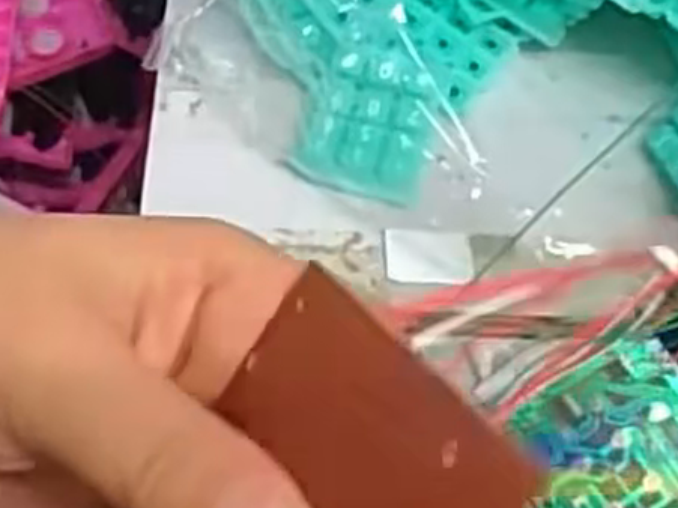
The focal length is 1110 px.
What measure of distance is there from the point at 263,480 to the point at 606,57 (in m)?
0.30

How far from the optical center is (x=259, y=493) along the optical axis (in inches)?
6.95

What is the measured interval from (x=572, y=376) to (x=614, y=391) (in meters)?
0.01

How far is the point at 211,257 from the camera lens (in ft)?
0.69

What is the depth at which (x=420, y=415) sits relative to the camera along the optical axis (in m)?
0.17

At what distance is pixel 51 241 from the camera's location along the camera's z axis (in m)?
0.20

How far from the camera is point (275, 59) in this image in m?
0.41

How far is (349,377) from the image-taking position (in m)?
0.19

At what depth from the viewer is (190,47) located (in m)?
0.42

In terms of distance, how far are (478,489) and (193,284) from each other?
70mm

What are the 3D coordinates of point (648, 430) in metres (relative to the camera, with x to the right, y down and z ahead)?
(0.096, 0.054, 0.355)

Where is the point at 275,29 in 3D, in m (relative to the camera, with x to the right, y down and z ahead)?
(-0.023, -0.083, 0.405)

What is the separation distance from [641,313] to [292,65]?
0.502 ft

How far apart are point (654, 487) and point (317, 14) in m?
0.19

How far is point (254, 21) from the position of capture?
0.41 metres

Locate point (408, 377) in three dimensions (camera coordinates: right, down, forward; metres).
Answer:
(0.011, 0.019, 0.176)

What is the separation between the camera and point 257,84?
16.74 inches
